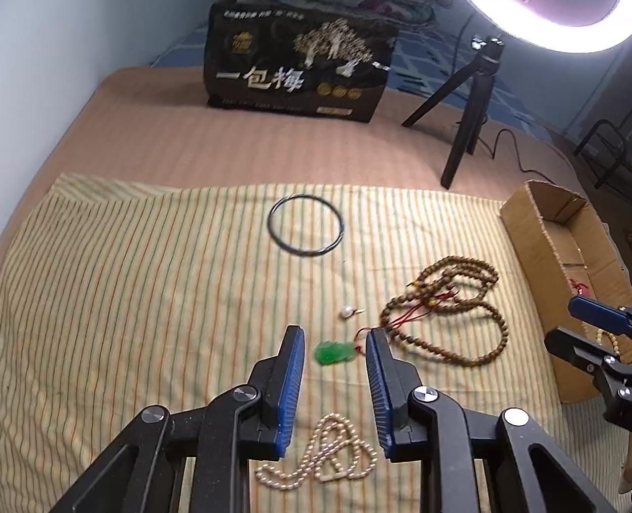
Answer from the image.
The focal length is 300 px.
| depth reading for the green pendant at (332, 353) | 21.8cm |
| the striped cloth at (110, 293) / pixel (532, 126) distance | 90.8cm |
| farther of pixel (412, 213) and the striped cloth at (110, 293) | Pixel (412, 213) |
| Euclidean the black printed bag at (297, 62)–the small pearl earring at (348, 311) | 30.1cm |
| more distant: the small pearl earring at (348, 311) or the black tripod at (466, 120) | The black tripod |
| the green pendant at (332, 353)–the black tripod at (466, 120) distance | 30.5cm |
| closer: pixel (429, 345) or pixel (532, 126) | Pixel (429, 345) |
